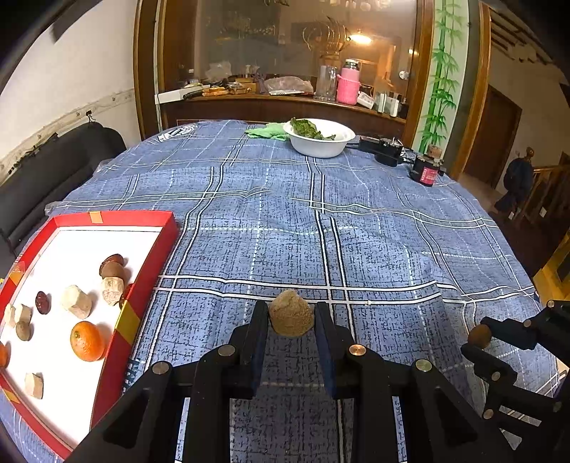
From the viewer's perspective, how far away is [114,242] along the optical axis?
7.98 inches

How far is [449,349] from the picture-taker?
0.460ft

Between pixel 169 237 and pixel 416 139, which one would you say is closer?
pixel 169 237

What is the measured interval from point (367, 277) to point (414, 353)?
8.6 centimetres

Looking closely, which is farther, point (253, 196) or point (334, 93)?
point (334, 93)

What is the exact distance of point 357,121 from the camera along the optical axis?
2.188ft

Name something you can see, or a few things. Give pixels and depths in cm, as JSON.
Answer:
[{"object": "rough tan chunk", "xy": [290, 313], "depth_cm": 11.0}]

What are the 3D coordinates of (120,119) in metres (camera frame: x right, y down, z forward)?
(-1.100, -0.889, 0.940)

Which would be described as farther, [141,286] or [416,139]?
[416,139]

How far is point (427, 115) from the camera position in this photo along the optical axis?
2.116 feet

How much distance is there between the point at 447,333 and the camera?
0.497 ft

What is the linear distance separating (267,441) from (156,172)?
37.6cm

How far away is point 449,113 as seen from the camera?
1.936 ft

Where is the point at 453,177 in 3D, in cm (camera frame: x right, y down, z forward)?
(69.6, -31.6, 67.5)

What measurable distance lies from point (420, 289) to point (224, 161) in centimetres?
36.8

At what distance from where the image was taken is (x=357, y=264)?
0.694 feet

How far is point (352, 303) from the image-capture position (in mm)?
178

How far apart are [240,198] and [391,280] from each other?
0.208 meters
